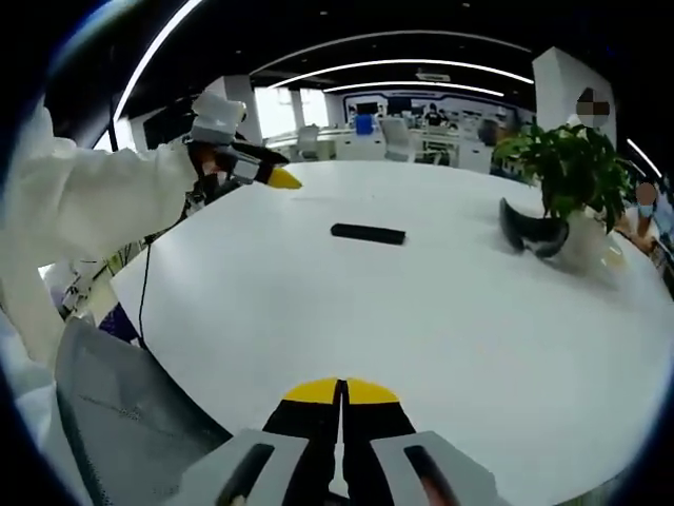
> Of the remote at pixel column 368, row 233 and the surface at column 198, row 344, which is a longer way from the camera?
the remote at pixel column 368, row 233
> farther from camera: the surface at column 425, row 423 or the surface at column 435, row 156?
the surface at column 435, row 156
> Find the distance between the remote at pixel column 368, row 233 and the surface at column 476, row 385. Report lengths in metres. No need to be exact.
0.32 meters
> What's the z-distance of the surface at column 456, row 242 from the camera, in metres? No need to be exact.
0.38 meters
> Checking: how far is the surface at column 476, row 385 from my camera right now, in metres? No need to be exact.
0.18 meters
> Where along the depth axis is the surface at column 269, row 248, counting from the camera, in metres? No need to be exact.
0.44 meters
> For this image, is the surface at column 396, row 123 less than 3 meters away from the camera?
yes
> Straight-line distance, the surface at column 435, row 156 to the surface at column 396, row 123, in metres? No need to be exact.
0.77 meters
